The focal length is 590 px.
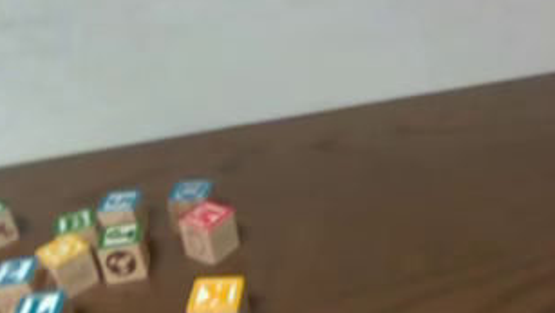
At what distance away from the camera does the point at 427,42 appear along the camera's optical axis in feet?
2.047

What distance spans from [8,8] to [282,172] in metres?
0.305

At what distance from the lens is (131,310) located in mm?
373

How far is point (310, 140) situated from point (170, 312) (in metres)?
0.256

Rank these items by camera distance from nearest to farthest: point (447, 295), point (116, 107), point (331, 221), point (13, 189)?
1. point (447, 295)
2. point (331, 221)
3. point (13, 189)
4. point (116, 107)

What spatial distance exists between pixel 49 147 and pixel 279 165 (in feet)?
0.841

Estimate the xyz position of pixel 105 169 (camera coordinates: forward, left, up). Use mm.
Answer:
(571, 171, -13)

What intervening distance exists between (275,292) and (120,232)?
11.9cm

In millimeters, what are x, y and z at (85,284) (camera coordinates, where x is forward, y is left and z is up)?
(396, 135, -90)

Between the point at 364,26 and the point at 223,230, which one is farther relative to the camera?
the point at 364,26

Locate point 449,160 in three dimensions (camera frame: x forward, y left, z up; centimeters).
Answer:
(50.5, -14.1, -0.4)

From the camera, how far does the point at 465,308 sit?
13.60 inches

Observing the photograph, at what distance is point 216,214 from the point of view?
1.338 feet

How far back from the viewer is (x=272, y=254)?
414 mm

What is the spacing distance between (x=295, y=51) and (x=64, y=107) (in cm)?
24.3

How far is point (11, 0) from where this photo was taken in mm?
547

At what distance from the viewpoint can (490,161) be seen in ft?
1.631

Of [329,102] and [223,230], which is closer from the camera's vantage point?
[223,230]

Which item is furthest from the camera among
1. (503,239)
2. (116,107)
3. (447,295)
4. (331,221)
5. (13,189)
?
(116,107)

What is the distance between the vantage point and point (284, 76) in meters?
0.616

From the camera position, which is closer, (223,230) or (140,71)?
(223,230)

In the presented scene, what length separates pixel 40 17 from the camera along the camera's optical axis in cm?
55.6

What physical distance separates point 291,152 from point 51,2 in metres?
0.268
